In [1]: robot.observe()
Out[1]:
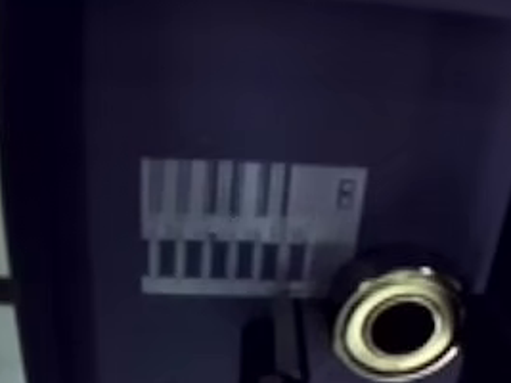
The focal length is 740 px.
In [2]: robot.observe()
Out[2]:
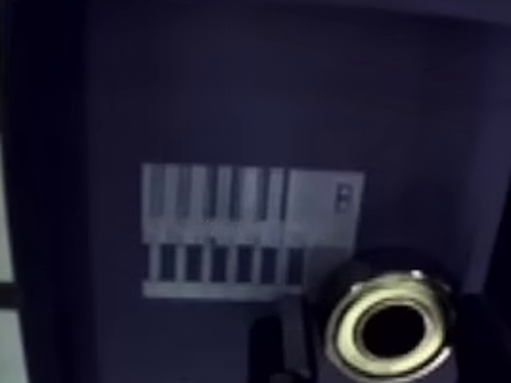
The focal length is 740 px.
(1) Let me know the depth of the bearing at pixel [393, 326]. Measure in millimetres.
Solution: Around 180 millimeters.
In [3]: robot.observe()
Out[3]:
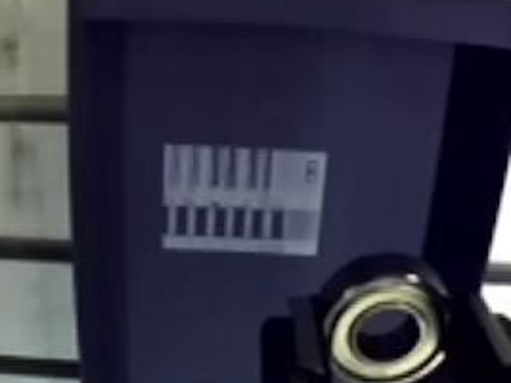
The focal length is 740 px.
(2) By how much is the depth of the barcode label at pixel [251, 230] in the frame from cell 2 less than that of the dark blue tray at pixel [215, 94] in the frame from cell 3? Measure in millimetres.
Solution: 44 millimeters.
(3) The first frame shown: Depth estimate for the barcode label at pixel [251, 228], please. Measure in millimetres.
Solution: Around 169 millimeters.
